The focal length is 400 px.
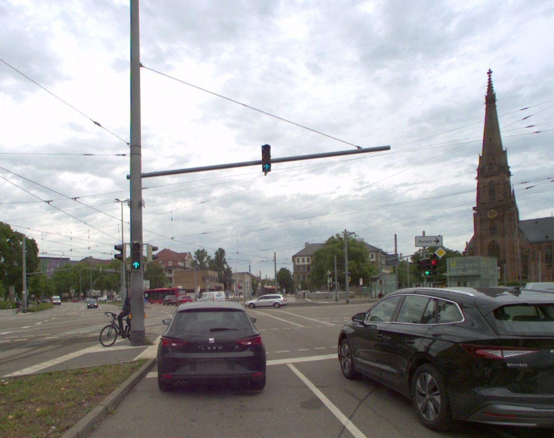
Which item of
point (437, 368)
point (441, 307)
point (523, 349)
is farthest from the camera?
point (441, 307)

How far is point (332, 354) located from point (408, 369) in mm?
5065

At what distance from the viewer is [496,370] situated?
3.82 meters

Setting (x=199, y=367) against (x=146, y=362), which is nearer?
(x=199, y=367)

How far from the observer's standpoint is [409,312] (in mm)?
5622

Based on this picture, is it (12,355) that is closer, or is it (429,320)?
(429,320)

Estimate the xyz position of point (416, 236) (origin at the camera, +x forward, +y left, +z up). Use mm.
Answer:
(20686, -6494, -967)

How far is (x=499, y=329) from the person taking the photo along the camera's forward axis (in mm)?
4004

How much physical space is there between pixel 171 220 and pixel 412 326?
2377 centimetres

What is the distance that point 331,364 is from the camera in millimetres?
8614

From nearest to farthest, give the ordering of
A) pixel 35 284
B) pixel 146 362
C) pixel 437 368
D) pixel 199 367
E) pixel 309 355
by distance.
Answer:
pixel 437 368 → pixel 199 367 → pixel 146 362 → pixel 309 355 → pixel 35 284

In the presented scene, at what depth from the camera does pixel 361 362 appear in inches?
254

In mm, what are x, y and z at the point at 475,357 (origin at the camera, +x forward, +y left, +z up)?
(4007, -1872, -1333)

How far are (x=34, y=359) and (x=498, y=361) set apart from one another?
998 centimetres

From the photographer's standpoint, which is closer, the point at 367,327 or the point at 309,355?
the point at 367,327

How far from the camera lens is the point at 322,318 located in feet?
80.5

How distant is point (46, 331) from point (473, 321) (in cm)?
1977

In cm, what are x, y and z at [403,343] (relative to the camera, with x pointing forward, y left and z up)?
(526, -159, -159)

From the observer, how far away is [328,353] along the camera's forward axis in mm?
10272

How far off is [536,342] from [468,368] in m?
0.59

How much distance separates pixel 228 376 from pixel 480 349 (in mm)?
3131

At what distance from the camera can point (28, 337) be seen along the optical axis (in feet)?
49.2

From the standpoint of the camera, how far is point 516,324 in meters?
4.00
